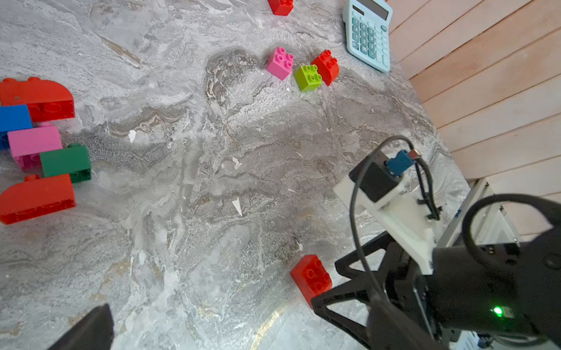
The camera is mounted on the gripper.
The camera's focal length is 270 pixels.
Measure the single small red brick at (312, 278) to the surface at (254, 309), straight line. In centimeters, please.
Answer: Approximately 7.1 cm.
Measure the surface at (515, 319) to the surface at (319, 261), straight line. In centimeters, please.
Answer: Approximately 15.5 cm.
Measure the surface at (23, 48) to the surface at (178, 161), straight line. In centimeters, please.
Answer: Approximately 17.1 cm.
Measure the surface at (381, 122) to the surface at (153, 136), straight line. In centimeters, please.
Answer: Approximately 41.1 cm.
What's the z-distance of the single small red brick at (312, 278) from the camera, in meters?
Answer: 0.304 m from the camera.
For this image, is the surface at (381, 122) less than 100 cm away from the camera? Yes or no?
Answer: yes
